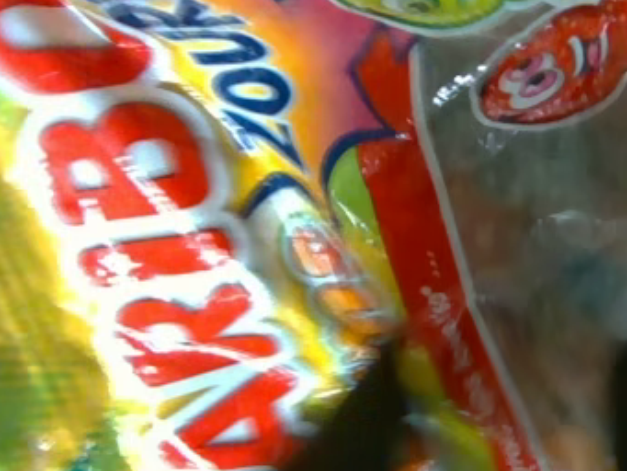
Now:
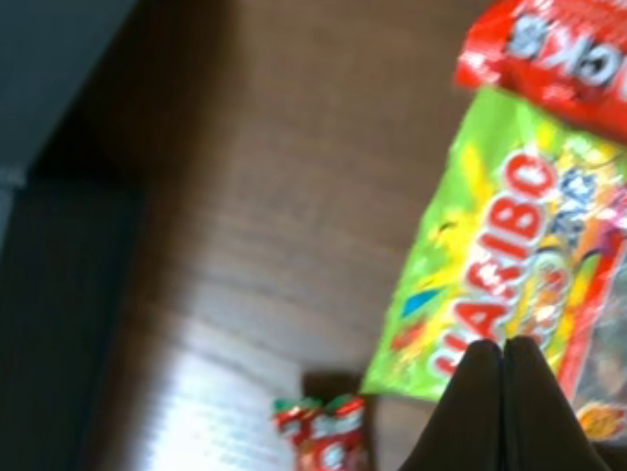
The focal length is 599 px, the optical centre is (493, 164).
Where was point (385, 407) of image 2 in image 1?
out of view
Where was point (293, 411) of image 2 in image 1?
out of view
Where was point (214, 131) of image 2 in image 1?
out of view
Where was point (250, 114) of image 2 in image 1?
out of view
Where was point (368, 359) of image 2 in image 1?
out of view
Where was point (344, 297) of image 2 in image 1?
out of view
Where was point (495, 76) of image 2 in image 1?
out of view
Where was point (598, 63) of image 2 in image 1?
out of view
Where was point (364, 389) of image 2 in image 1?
out of view
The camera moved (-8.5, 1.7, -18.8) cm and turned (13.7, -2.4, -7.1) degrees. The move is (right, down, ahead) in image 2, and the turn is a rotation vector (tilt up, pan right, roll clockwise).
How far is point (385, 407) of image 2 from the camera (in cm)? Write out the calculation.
Match in image 1: out of view, so can't triangulate
Depth by eye ≈ 27.9 cm
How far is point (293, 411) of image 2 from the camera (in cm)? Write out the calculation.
Match in image 1: out of view, so can't triangulate
Depth by eye ≈ 25.9 cm
